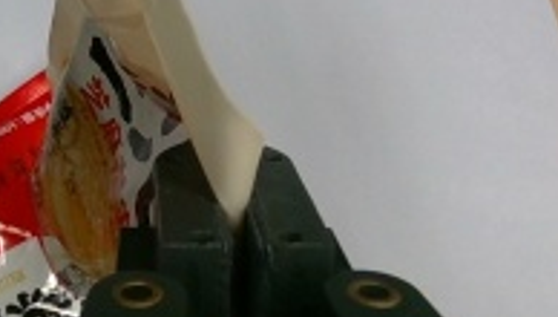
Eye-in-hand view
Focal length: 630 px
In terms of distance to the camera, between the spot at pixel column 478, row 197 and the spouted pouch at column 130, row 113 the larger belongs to the spot at pixel column 478, row 197.
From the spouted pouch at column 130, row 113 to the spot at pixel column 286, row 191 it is 3.3 centimetres.
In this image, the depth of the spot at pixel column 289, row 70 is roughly 35.5 centimetres.
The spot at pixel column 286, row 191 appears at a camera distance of 9.1 centimetres.
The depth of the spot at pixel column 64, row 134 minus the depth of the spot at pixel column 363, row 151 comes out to -22.7 centimetres.
